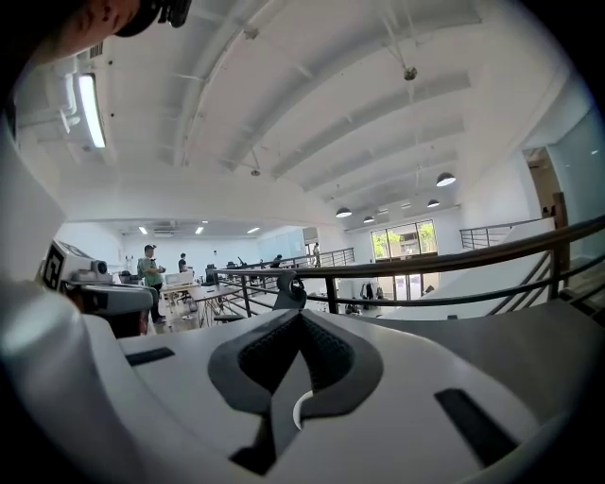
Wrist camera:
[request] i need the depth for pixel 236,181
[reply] Its depth is about 3.78 m.
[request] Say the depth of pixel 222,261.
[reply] Roughly 6.71 m.
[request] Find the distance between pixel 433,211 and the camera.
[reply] Depth: 5.23 m.
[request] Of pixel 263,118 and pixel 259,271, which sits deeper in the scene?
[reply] Farther: pixel 263,118
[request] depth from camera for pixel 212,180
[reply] Depth: 3.26 m.
